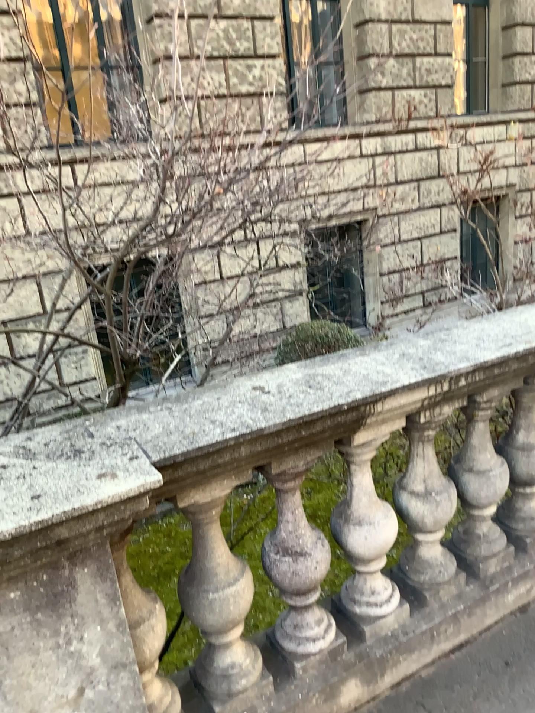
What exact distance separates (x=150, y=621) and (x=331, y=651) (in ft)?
2.10

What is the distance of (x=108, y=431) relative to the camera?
1.29m

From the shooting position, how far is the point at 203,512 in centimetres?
144

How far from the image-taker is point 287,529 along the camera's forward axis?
166cm

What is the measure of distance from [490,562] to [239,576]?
1.03 m

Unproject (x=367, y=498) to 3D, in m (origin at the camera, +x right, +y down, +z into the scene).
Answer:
(0.30, 0.45, 1.76)

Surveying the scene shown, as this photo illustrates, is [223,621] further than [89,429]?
Yes

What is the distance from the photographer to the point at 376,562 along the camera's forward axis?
1.83m

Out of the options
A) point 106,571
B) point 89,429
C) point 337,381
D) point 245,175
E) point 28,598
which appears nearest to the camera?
point 28,598

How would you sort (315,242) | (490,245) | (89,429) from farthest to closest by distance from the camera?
(490,245)
(315,242)
(89,429)

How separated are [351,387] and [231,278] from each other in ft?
1.75

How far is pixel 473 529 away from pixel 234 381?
1.06 meters

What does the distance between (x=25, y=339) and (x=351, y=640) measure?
150 centimetres

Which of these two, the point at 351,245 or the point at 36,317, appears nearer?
the point at 36,317

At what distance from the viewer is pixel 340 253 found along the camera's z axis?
2377mm

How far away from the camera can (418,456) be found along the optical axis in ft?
6.30

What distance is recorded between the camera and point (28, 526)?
1.02 meters

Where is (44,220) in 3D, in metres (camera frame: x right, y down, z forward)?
(-0.67, -0.39, 1.79)

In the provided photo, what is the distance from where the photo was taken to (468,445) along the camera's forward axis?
1.99 metres

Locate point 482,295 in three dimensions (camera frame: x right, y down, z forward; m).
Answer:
(1.09, -0.27, 2.98)

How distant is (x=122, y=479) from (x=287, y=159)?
138 cm

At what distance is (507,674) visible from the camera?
187cm

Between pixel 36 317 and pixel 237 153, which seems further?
pixel 237 153
